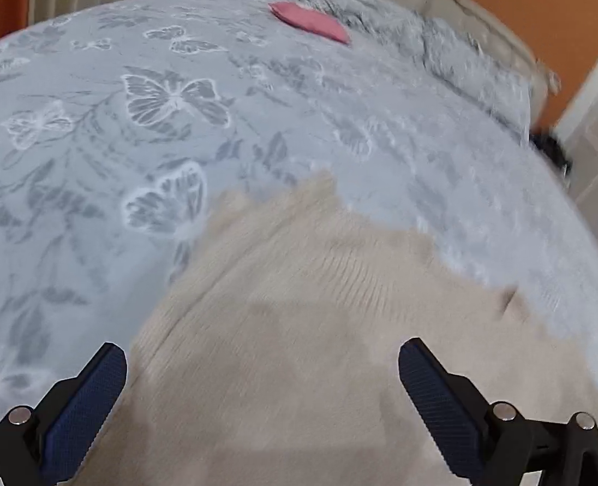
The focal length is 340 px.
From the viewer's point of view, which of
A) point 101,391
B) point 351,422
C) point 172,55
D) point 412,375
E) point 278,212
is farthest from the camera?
point 172,55

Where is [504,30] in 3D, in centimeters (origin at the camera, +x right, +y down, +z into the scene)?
(122.7, -119.7, 137.6)

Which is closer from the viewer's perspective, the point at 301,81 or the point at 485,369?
the point at 485,369

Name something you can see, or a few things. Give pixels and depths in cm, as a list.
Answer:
- bed [53,195]: 18.6 cm
- beige sweater [288,380]: 15.3 cm

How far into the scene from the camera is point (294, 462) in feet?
0.426

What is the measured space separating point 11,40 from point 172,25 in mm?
283

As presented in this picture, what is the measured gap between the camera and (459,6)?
4.432 ft

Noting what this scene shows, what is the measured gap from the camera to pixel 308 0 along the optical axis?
114.4cm

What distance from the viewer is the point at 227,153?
11.45 inches

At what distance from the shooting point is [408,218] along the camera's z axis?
1.165ft

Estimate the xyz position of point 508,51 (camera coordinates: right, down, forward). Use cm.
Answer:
(123.9, -107.4, 141.5)

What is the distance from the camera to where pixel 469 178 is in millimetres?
546

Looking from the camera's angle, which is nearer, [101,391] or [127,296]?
[101,391]

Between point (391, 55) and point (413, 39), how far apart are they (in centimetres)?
27.3

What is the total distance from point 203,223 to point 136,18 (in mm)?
501

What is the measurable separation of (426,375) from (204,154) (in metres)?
0.249

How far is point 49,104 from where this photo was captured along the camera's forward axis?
0.775 feet

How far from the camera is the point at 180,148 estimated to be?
0.883ft
